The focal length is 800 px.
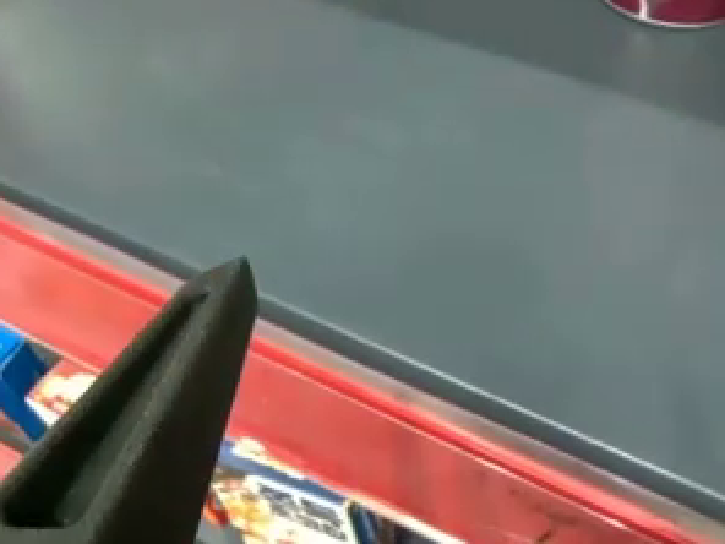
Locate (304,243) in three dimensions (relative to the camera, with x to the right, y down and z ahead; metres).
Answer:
(-0.018, -0.009, 0.281)

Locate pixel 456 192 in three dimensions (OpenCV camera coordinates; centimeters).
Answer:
(3.4, -2.9, 28.9)

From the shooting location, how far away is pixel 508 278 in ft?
0.866

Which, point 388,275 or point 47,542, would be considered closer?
point 47,542

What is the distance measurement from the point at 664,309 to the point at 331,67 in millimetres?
168

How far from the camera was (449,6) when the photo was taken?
0.355 meters

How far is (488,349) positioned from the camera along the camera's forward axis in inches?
9.76

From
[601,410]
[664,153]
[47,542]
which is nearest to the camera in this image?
[47,542]

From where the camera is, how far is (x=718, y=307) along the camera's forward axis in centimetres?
24.8

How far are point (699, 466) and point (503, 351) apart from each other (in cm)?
6.8

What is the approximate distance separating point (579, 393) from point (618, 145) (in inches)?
4.30

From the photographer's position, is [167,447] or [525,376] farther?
[525,376]

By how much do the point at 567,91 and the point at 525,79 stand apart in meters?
0.018

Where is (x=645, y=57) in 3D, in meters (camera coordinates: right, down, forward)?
(0.118, -0.090, 0.325)

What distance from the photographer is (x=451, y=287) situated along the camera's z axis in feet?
0.867

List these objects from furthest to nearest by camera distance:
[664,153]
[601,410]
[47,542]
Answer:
[664,153] > [601,410] > [47,542]

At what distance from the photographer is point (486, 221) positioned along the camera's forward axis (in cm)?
28.0

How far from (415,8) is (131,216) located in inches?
5.94

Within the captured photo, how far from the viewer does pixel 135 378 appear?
10.1 cm

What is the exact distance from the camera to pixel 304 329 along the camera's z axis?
0.265 m

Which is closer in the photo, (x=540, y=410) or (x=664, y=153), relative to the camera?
(x=540, y=410)

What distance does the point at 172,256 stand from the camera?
0.934 ft

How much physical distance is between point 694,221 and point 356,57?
0.153 meters
